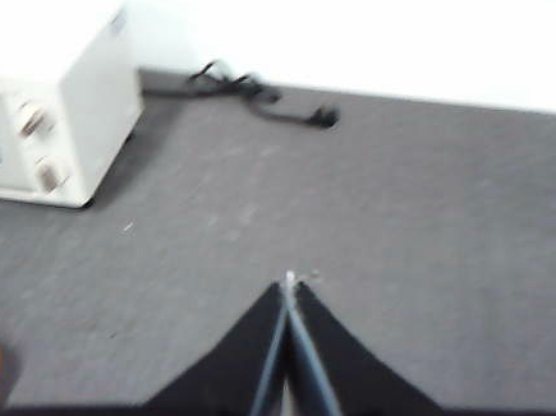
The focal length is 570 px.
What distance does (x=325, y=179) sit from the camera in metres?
0.792

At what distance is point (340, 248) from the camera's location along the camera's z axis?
2.297 ft

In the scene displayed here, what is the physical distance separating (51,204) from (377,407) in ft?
2.357

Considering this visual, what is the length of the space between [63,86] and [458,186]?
517 millimetres

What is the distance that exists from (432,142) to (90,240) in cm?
50.8

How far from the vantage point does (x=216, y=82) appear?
94.2cm

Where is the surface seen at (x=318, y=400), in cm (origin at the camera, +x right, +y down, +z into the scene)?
(0.6, 2.9, 8.9)

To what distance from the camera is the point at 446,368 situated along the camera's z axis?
1.916ft

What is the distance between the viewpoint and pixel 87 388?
21.95 inches

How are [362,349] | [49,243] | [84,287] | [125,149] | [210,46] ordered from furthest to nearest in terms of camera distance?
1. [210,46]
2. [125,149]
3. [49,243]
4. [84,287]
5. [362,349]

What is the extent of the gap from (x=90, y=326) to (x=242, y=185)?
270 millimetres

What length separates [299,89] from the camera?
955 millimetres

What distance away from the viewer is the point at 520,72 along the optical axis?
891mm

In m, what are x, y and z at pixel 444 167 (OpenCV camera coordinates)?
(0.239, -0.058, 0.821)

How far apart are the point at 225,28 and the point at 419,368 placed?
60.3cm

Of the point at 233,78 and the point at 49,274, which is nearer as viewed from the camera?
the point at 49,274

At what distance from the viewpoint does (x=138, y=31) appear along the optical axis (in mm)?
941

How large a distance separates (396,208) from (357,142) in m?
0.149

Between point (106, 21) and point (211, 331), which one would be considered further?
point (106, 21)

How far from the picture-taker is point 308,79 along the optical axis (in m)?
0.959

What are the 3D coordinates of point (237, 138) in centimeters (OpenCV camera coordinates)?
(-6.1, -10.4, 85.2)

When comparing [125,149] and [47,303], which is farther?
[125,149]

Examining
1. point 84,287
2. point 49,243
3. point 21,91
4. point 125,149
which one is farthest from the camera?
point 125,149
